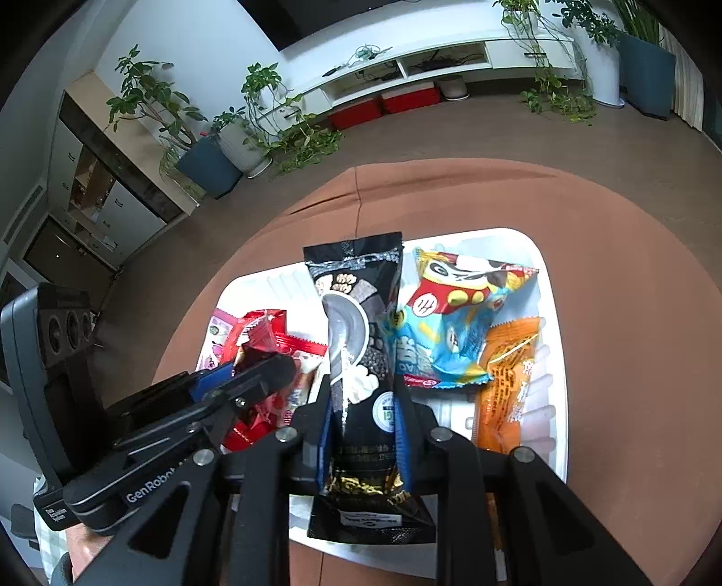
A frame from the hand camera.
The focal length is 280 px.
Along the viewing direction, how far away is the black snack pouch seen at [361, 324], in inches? Approximately 4.4 in.
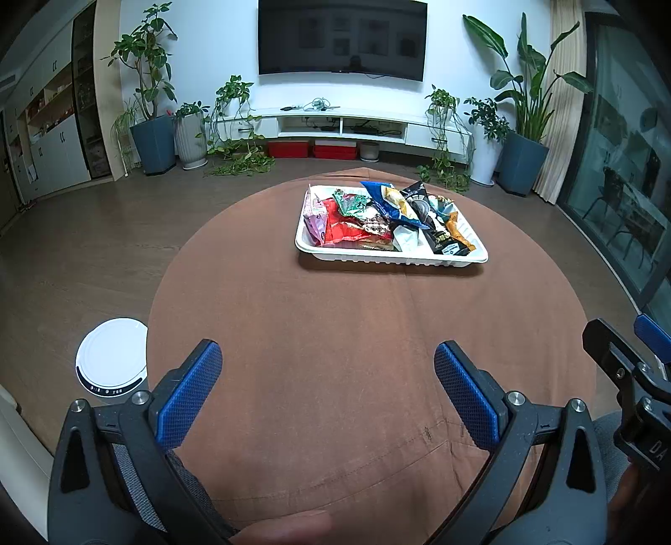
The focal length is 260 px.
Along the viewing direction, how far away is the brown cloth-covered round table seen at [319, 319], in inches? Approximately 10.4 in.
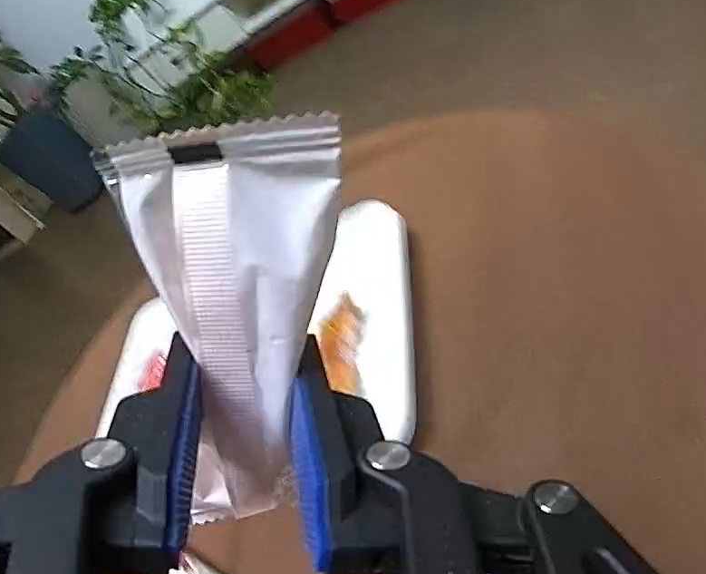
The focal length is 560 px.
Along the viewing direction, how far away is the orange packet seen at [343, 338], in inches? Approximately 12.9 in.
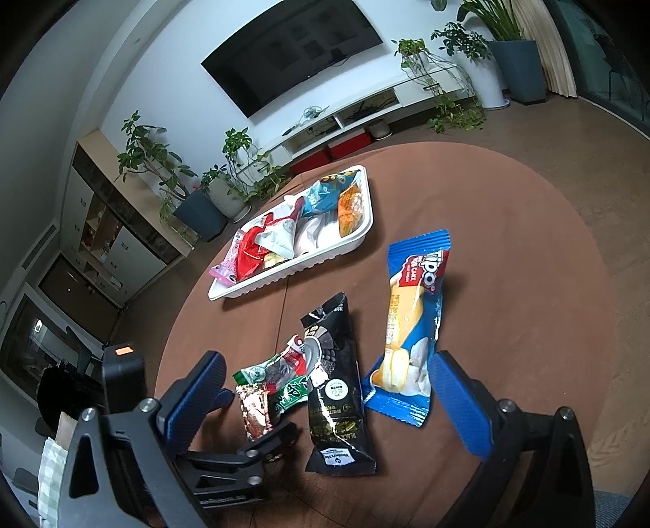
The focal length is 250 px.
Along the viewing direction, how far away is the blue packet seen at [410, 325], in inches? Approximately 5.4 in.
